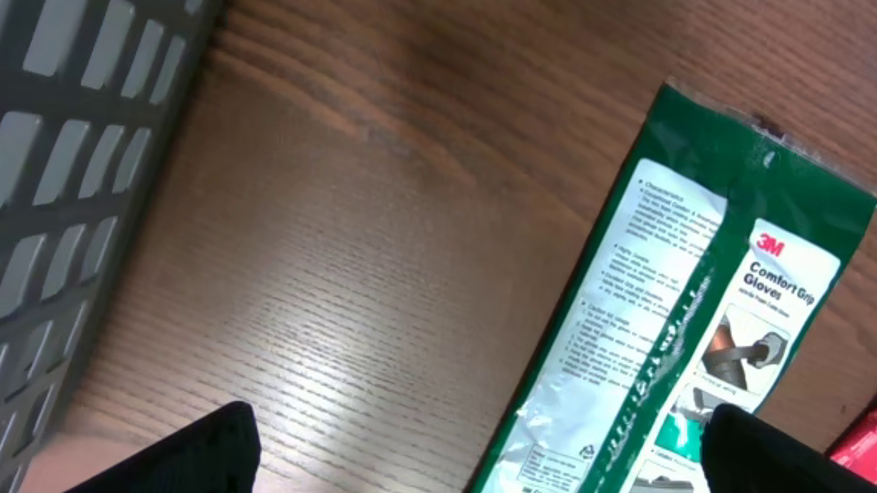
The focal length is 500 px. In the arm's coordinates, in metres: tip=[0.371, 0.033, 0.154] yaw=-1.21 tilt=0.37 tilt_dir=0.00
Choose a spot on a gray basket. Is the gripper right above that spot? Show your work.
Gray basket: pixel (75, 132)
Going straight down, the gripper lands at: (431, 287)
Offset right in the image ≈ -0.108 m
Offset up in the image ≈ 0.062 m
Image right, in the arm's axes = (cos(yaw), sin(yaw)) = (cos(-1.21), sin(-1.21)) = (0.353, -0.936)
Image up, in the arm's axes = (-sin(yaw), cos(yaw)) = (0.936, 0.353)
Move = offset right * image right + offset up * image up = -0.108 * (0.353, -0.936) + 0.062 * (0.936, 0.353) = (0.020, 0.123) m
Goal = tip + move = (0.371, 0.033) + (0.020, 0.123) = (0.391, 0.156) m
Distance to move = sqrt(0.020^2 + 0.123^2) = 0.125 m
Lined up (within 0.02 m)? 0.125 >= 0.02, so no
